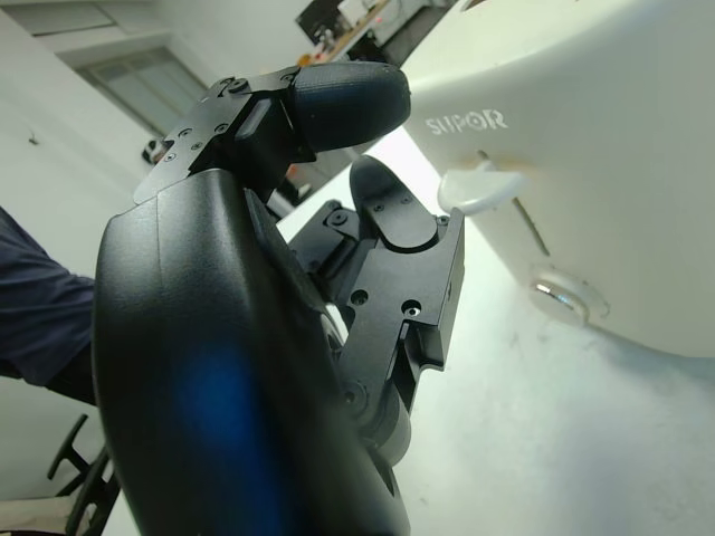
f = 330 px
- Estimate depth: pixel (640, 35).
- The camera is 6.8 cm from pixel (640, 35).
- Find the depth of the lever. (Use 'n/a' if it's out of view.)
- I'd say 11.8 cm.
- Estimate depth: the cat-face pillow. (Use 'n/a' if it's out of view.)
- n/a
